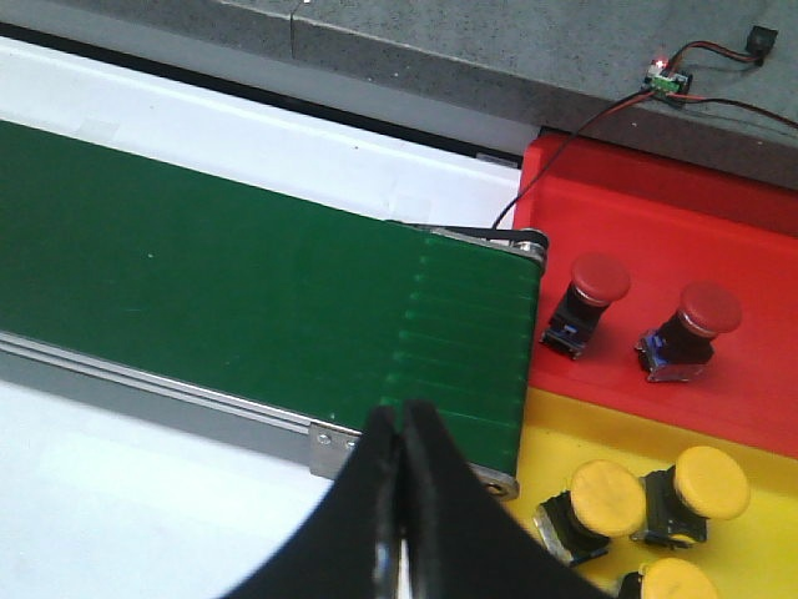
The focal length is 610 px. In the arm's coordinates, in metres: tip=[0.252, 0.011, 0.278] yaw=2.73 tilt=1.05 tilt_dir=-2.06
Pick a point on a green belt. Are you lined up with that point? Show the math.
Green belt: at (251, 313)
Where the gripper would land if it went straight down: below the picture
Gap right in the picture ≈ -0.066 m
Gap up in the picture ≈ 0.164 m
Picture right, in the arm's axes = (cos(yaw), sin(yaw)) = (cos(2.73), sin(2.73)) = (-0.916, 0.400)
Picture up, in the arm's axes = (-sin(yaw), cos(yaw)) = (-0.400, -0.916)
Move = gap right · picture right + gap up · picture up = -0.066 · (-0.916, 0.400) + 0.164 · (-0.400, -0.916) = (-0.005, -0.177) m
Goal = tip + move = (0.252, 0.011) + (-0.005, -0.177) = (0.247, -0.166) m
Distance to move = √((-0.005)² + (-0.177)²) = 0.177 m
Lined up (within 0.02 m)? 0.177 ≥ 0.02, so no
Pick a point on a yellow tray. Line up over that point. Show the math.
Yellow tray: at (748, 563)
Where the gripper would land if it went straight down: below the picture
Gap right in the picture ≈ 0.237 m
Gap up in the picture ≈ 0.055 m
Picture right, in the arm's axes = (cos(yaw), sin(yaw)) = (cos(2.73), sin(2.73)) = (-0.916, 0.400)
Picture up, in the arm's axes = (-sin(yaw), cos(yaw)) = (-0.400, -0.916)
Move = gap right · picture right + gap up · picture up = 0.237 · (-0.916, 0.400) + 0.055 · (-0.400, -0.916) = (-0.239, 0.044) m
Goal = tip + move = (0.252, 0.011) + (-0.239, 0.044) = (0.013, 0.055) m
Distance to move = √((-0.239)² + 0.044²) = 0.243 m
Already lined up (within 0.02 m)? 0.243 ≥ 0.02, so no
